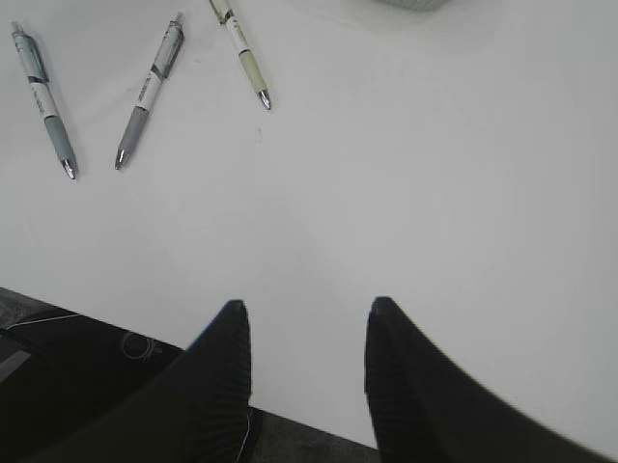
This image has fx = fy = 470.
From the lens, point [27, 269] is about 38cm away.
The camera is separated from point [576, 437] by 39cm.
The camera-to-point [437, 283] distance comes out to 40cm.
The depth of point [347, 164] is 41cm.
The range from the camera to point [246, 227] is 40cm.
